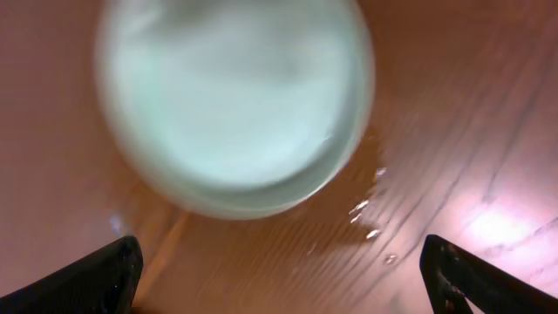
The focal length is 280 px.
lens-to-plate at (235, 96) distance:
22.5 centimetres
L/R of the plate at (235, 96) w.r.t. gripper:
left
